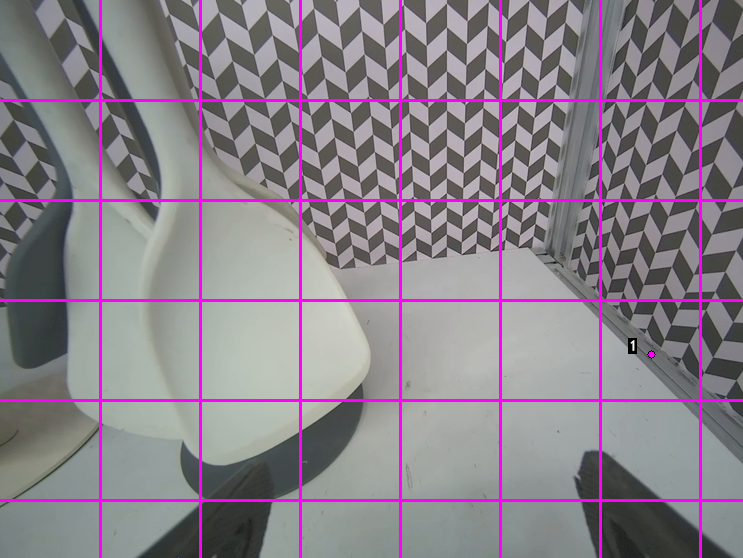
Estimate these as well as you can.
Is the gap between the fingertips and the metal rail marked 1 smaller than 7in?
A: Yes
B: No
B: No

